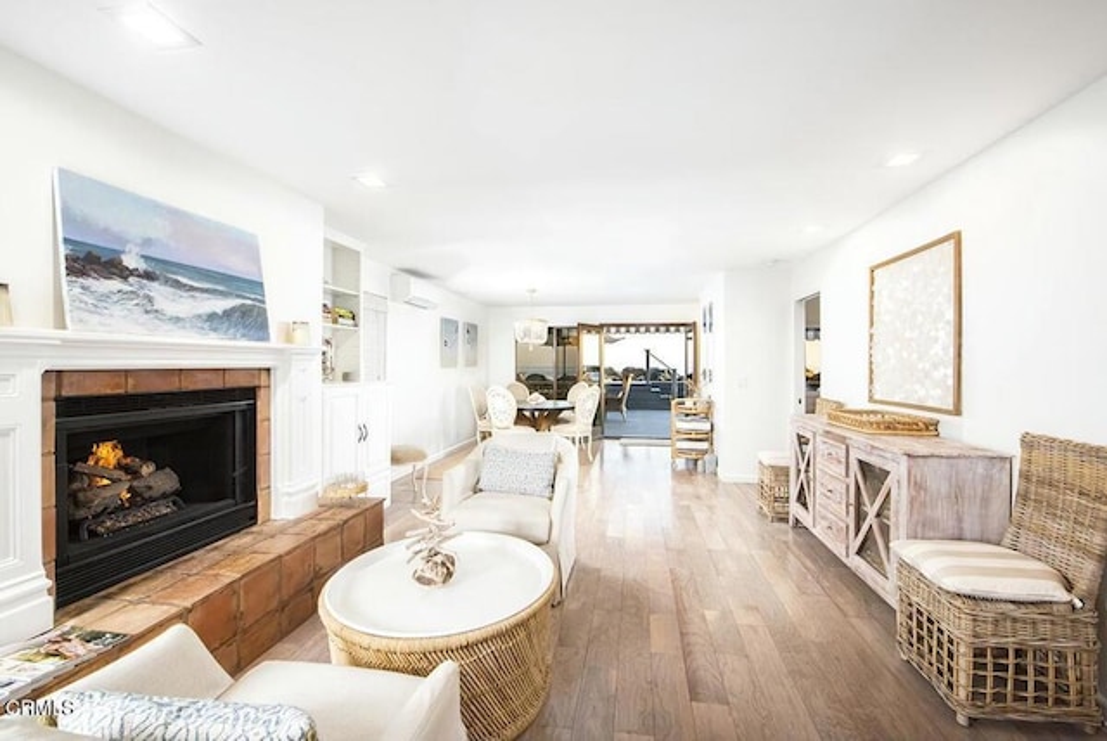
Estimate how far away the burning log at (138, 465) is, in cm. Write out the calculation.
Endpoints: (120, 462), (155, 471)
Real size ≈ 18.4 cm
Size in pixels = √((155 − 120)² + (471 − 462)²) = 36 px
Focal length ≈ 510 px
Distance from the camera = focal length × real size / size in pixels = 510 × 18.4 / 36 = 260.7 cm
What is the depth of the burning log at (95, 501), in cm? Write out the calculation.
Endpoints: (69, 506), (127, 493)
Real size ≈ 26.2 cm
Size in pixels = √((127 − 69)² + (506 − 493)²) = 59 px
Distance from the camera = focal length × real size / size in pixels = 510 × 26.2 / 59 = 226.5 cm
